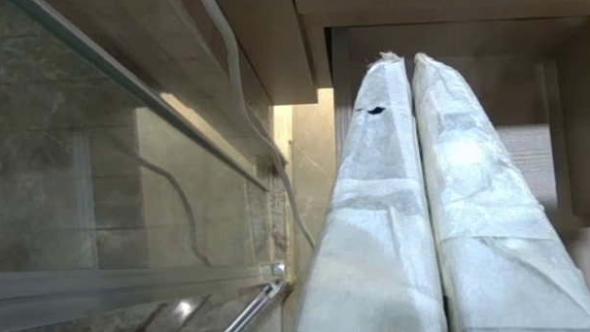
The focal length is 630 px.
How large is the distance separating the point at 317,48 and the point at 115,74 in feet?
0.839

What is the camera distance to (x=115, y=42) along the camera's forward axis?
34.4 cm

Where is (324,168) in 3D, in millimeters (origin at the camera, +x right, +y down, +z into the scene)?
(39, 1, 912)

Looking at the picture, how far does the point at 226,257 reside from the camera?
1.959ft

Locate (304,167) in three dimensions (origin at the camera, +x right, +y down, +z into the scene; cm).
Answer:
(1.1, -0.1, 91.3)

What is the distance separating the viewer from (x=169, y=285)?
0.435 meters

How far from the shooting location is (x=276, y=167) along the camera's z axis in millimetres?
867

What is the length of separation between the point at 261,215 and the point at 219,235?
9.66 inches

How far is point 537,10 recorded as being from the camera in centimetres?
50.6

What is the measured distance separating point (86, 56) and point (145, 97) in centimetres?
8.3

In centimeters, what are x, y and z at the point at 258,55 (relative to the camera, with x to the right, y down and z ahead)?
(-3.5, -10.1, 56.6)

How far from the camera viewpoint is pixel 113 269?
1.138ft

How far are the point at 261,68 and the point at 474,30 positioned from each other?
21.1 cm

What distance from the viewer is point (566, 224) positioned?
0.648m

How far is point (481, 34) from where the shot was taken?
0.602m

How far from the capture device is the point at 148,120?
1.345ft
